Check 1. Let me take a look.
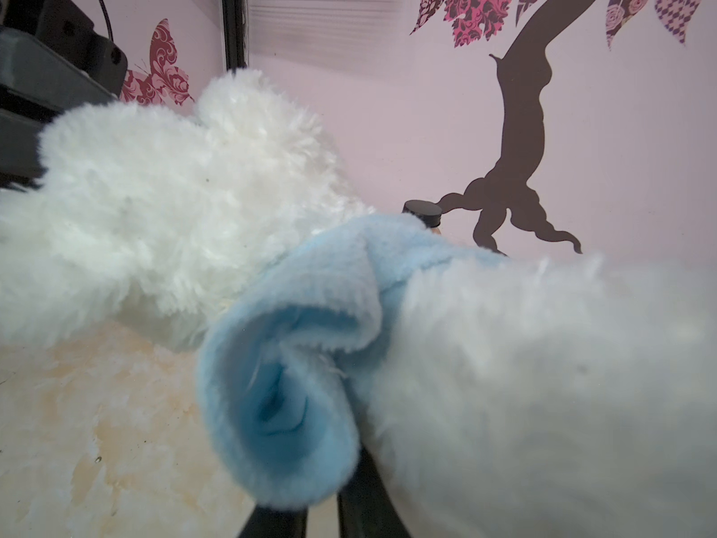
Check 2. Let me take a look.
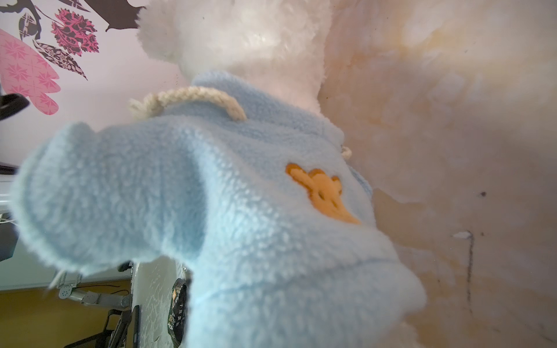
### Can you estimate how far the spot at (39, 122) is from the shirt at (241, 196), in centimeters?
roughly 74.6 cm

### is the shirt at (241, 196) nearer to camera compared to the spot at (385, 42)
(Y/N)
Y

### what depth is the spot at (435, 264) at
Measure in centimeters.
roughly 10.4 cm

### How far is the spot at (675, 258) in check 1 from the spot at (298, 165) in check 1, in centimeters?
roughly 51.3 cm

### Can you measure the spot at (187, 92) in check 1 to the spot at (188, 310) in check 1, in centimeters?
roughly 68.4 cm

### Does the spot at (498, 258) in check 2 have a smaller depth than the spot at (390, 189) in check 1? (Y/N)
Y

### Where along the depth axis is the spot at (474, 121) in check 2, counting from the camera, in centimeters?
roughly 10.4 cm

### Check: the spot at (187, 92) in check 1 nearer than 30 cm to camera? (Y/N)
N

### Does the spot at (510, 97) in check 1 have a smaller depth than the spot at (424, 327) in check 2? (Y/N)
N

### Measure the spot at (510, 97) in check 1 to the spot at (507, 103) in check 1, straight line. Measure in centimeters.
roughly 0.7 cm

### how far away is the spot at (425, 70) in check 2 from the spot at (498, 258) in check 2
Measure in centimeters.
roughly 10.4 cm

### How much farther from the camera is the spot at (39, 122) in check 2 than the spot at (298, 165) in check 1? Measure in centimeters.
39.7 cm

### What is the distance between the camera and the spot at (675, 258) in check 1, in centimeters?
roughly 42.1 cm

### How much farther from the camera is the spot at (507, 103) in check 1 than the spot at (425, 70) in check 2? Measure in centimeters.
32.2 cm

